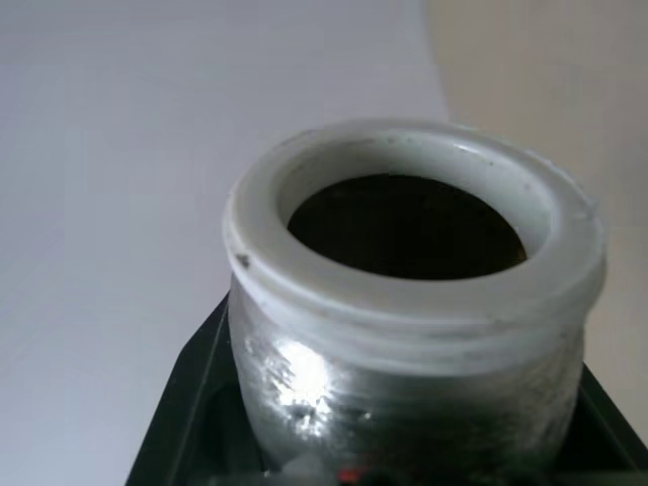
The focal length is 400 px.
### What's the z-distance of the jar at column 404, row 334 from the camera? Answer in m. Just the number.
0.056

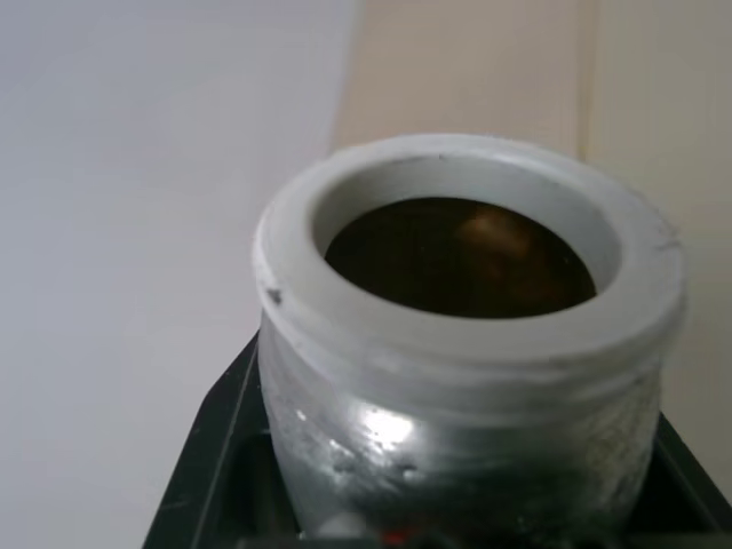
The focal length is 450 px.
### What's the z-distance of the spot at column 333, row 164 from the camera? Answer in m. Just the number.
0.063

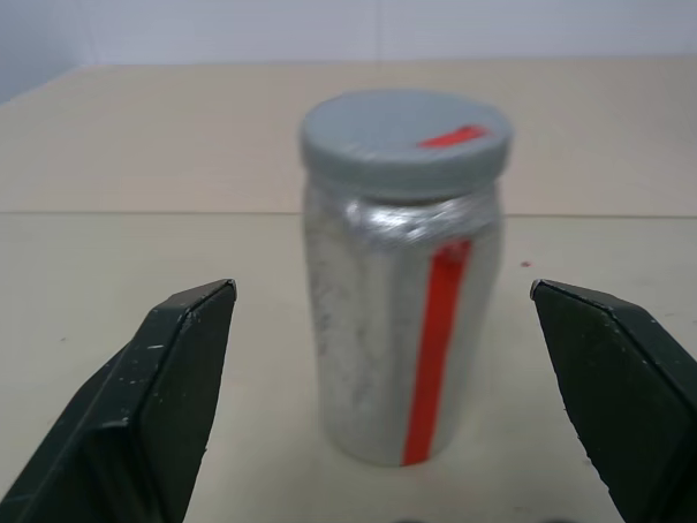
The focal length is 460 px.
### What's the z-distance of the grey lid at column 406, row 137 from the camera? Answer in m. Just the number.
0.105

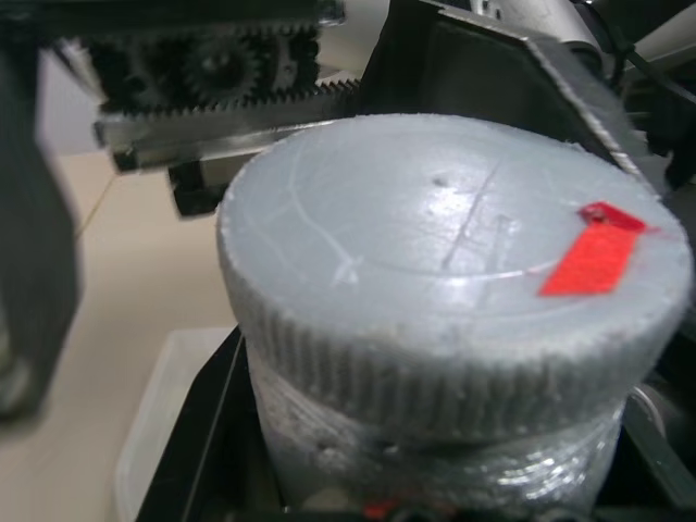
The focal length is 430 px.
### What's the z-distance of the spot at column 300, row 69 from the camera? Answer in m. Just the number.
0.086

